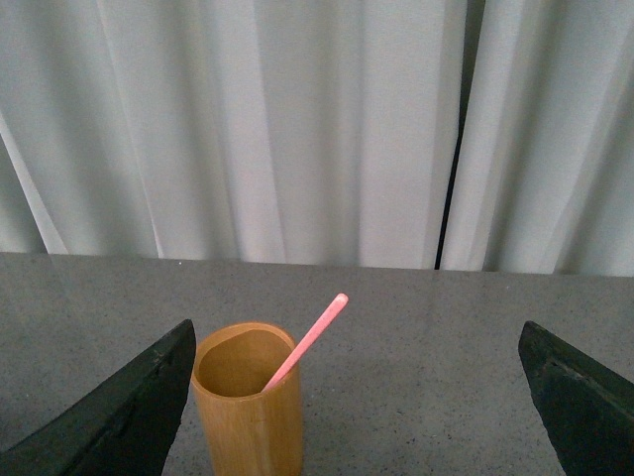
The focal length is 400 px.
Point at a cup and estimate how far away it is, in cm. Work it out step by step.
Pixel: (252, 425)
Endpoints: (197, 403), (300, 397)
Span in pixels = √((300 − 197)² + (403 − 397)²) = 103 px
Real span ≈ 7.5 cm
Depth = focal length × real span ÷ span in pixels = 400 × 7.5 ÷ 103 = 29.1 cm
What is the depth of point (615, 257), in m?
0.612
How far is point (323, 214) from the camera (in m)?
0.618
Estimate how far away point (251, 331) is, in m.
0.327
